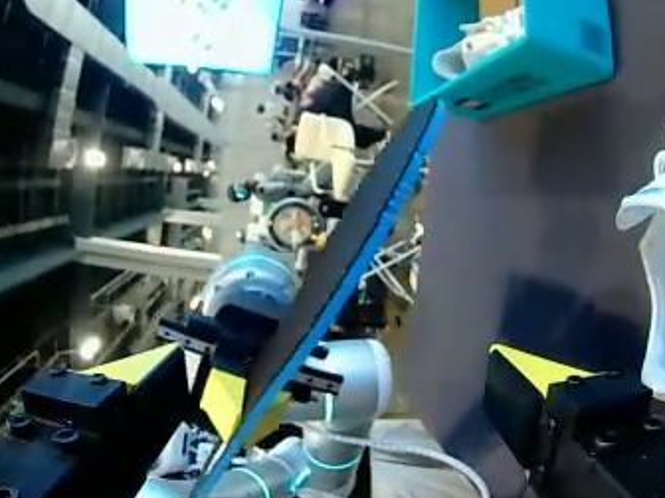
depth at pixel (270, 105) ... 5995 mm
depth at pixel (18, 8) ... 2893 mm
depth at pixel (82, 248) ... 5094 mm
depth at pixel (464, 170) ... 785 mm
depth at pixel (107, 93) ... 5145 mm
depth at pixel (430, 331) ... 896 mm
